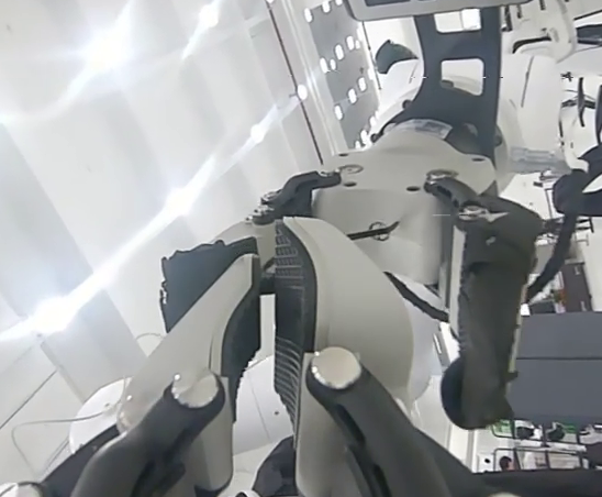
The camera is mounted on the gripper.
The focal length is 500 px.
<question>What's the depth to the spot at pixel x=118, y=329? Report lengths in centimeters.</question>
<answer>491.6cm</answer>
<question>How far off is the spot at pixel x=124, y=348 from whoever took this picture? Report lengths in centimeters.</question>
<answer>500.1cm</answer>
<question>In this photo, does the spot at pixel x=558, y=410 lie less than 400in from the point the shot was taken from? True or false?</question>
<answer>true</answer>
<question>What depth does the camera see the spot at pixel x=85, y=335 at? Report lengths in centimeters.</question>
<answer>480.9cm</answer>
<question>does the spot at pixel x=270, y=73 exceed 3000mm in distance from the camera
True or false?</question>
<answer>true</answer>
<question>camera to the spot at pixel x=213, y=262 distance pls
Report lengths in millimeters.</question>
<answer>181mm</answer>
